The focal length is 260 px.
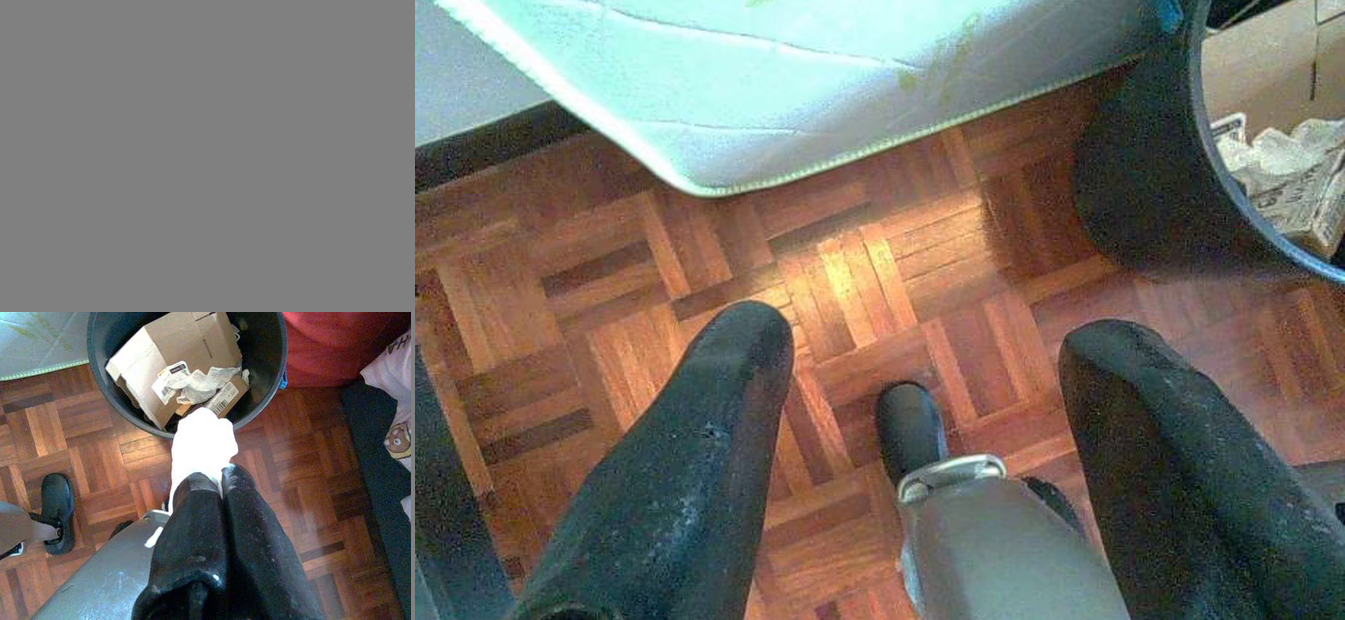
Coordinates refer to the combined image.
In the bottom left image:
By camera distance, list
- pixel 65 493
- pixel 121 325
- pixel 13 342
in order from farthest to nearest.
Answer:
1. pixel 65 493
2. pixel 13 342
3. pixel 121 325

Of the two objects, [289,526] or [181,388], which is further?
[289,526]

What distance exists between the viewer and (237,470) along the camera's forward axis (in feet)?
0.302

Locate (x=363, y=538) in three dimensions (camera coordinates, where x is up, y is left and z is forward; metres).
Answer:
(-0.209, -0.446, 0.714)

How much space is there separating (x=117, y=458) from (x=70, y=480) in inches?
5.04

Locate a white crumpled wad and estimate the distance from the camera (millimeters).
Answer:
(202,443), 106 millimeters

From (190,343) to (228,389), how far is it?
10.7 cm

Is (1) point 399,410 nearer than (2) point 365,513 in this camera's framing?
Yes

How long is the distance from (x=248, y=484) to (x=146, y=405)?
409 millimetres

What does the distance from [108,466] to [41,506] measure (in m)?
0.195

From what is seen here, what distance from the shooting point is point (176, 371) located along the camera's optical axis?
479 mm

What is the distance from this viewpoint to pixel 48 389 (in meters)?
0.647

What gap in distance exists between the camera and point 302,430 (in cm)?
68.8

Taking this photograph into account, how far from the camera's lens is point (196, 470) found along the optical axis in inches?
3.68

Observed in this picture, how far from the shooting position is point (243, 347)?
1.552 ft

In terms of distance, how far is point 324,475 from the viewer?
0.696 meters

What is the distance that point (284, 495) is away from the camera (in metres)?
0.686

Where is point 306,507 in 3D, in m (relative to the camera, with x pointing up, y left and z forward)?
(-0.119, -0.276, 0.693)
